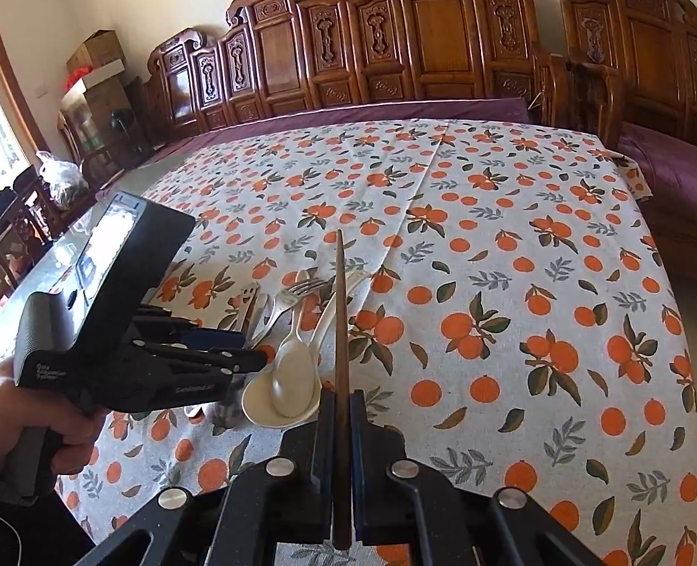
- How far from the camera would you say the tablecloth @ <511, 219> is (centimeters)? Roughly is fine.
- 34cm
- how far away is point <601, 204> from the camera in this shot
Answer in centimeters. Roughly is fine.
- 34cm
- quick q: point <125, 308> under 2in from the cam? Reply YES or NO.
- NO
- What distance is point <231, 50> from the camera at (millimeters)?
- 1338mm
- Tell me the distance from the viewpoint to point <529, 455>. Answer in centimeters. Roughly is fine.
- 17cm
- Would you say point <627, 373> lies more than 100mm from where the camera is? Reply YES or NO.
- YES
